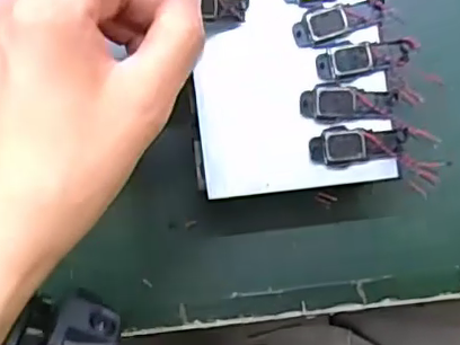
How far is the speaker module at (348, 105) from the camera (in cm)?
27.0
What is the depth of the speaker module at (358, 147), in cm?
27.0
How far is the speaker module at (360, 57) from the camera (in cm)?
27.0
